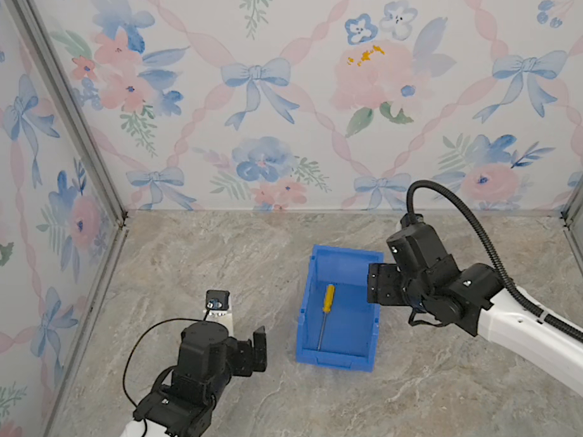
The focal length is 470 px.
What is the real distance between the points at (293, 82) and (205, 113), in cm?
20.9
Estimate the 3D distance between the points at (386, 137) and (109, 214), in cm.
72.8
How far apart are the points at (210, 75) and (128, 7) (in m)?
0.183
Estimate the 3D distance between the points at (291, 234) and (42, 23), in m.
0.656
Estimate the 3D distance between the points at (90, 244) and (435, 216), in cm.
86.2
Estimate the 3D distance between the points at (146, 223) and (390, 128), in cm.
65.1
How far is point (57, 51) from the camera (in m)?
0.926
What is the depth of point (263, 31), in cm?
90.7
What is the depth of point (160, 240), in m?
1.171
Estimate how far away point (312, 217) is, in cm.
121.7
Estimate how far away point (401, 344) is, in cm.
99.5
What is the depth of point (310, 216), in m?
1.223
